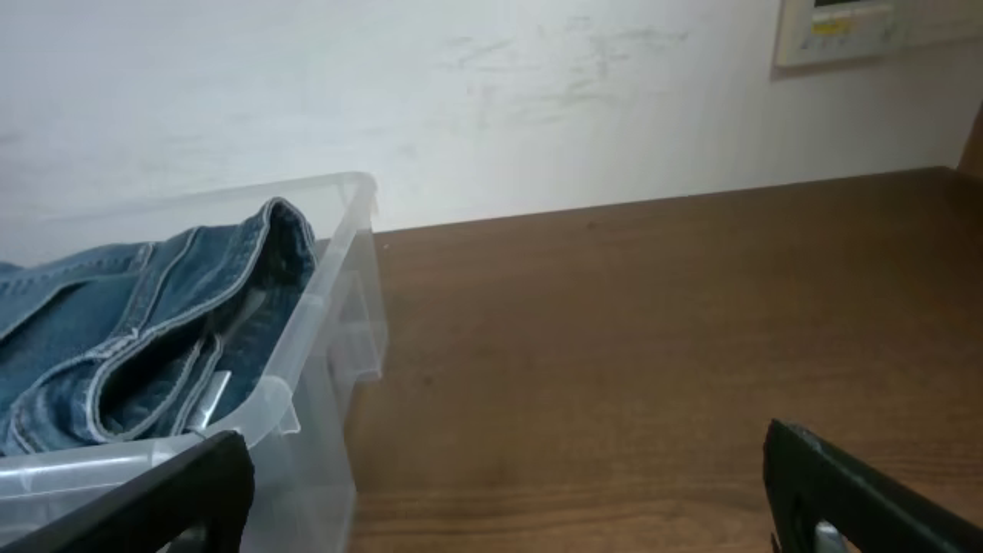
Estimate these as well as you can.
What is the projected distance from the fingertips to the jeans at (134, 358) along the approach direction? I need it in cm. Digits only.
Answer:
9.8
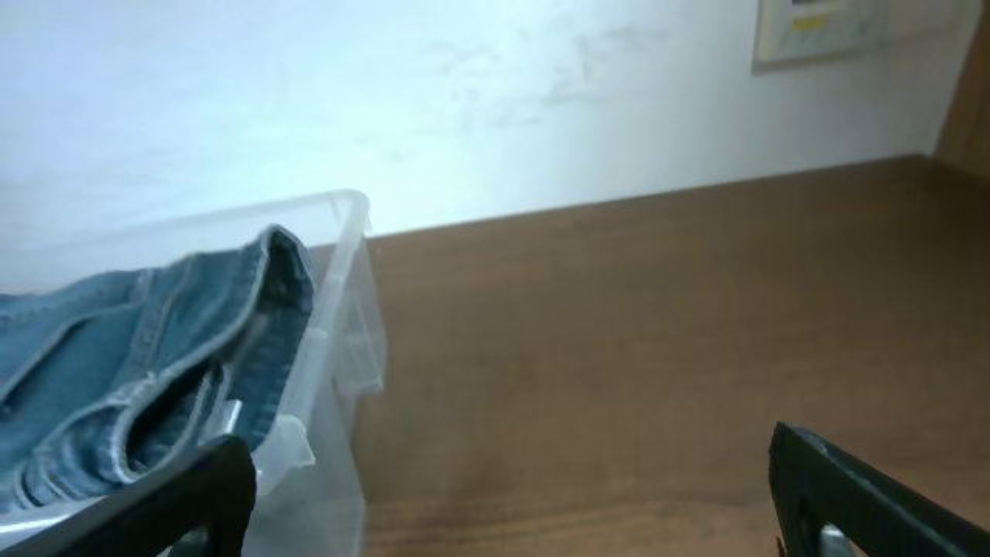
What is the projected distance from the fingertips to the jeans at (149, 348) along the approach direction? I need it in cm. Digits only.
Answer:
16.4
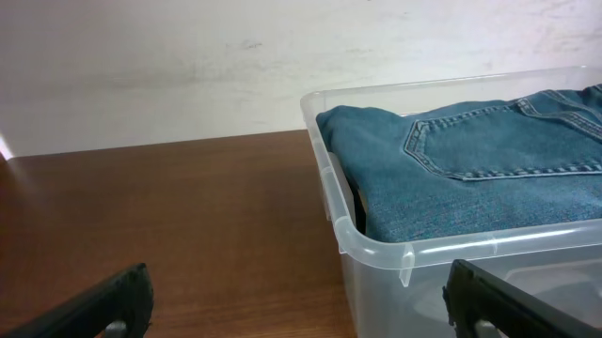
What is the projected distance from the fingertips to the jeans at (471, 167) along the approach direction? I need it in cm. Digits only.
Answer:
15.3
